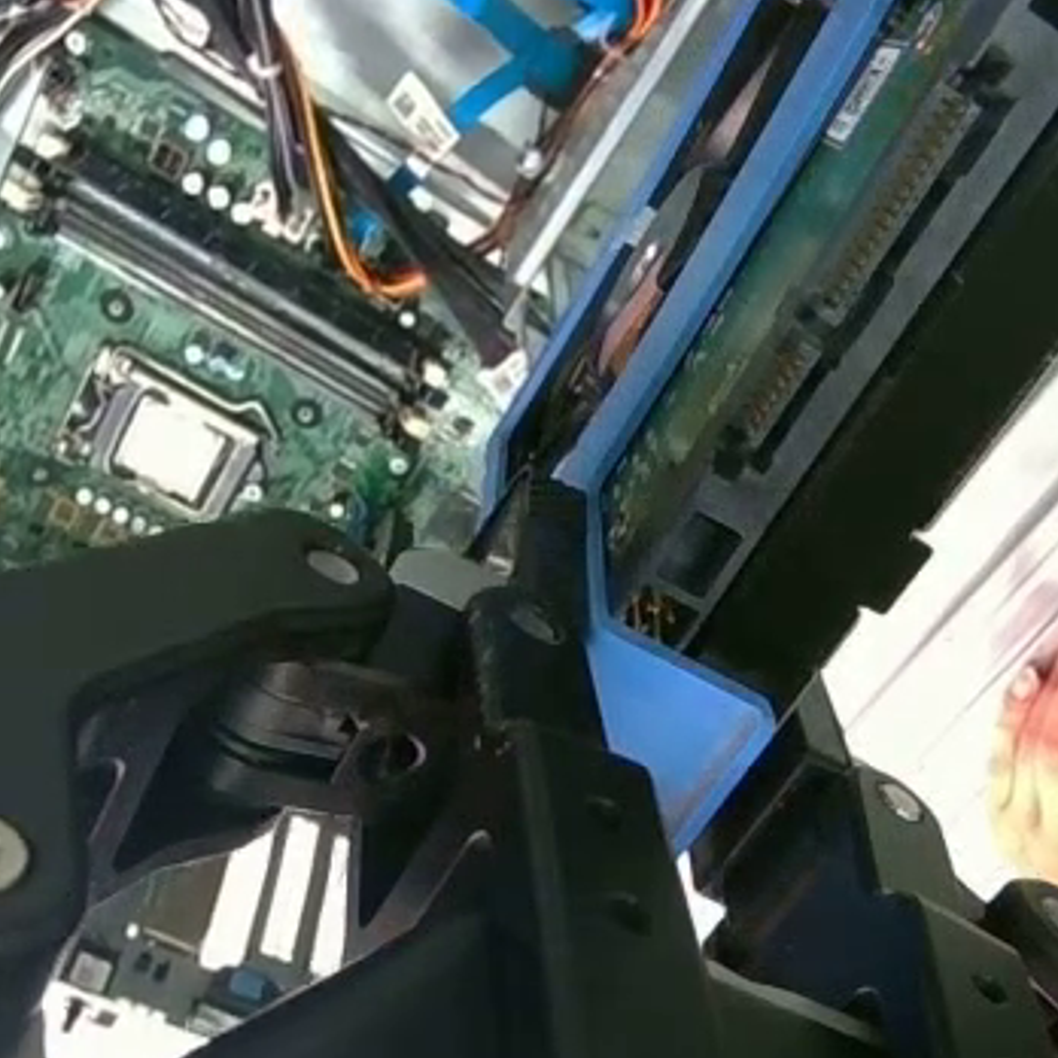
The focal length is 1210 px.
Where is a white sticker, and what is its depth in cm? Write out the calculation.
Location: (411, 104)
Edges: (398, 79), (446, 153)
Span in the image = sqrt((446 - 398)**2 + (153 - 79)**2) = 88 px
Real span ~ 2.7 cm
Distance from the camera = focal length * real span / span in the image = 1210 * 2.7 / 88 = 37.1 cm
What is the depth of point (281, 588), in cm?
10.6
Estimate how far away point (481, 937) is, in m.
0.087
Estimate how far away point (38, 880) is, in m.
0.069
